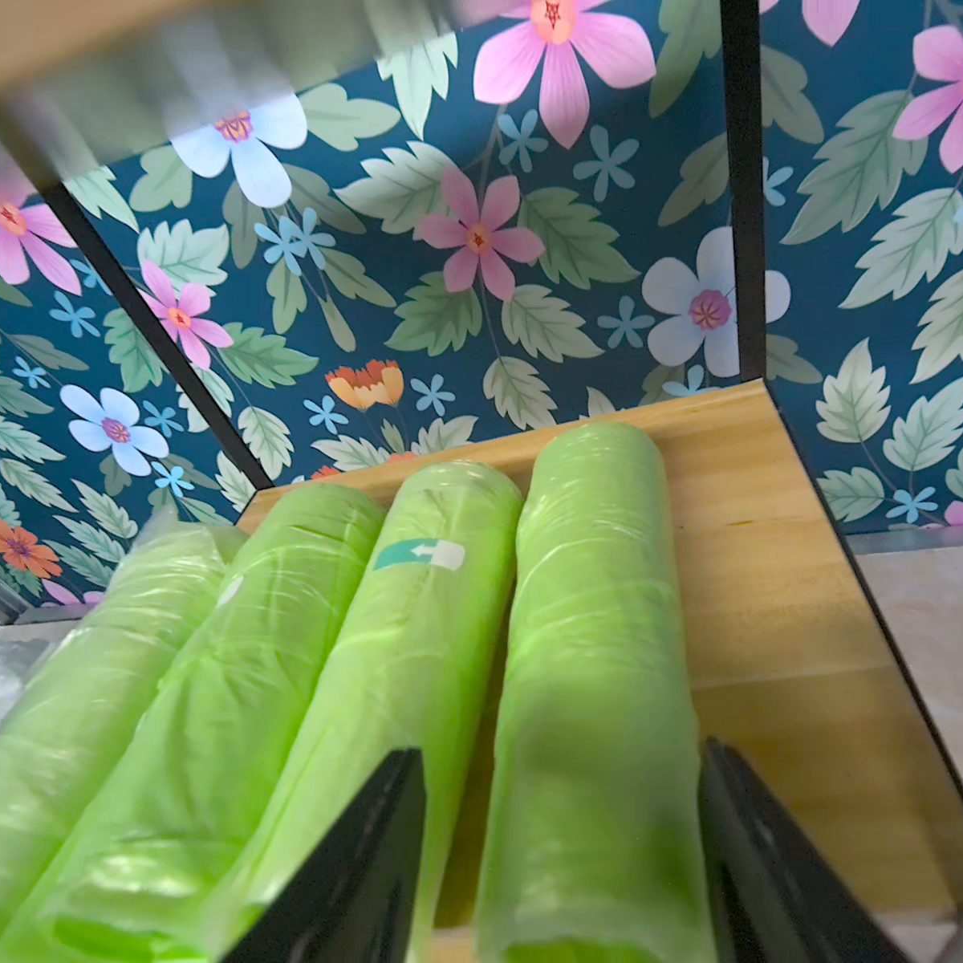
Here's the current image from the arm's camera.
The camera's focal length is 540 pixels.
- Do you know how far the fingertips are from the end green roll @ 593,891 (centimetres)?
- 1.7 cm
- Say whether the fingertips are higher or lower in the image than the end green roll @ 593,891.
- higher
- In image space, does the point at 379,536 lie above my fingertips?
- yes
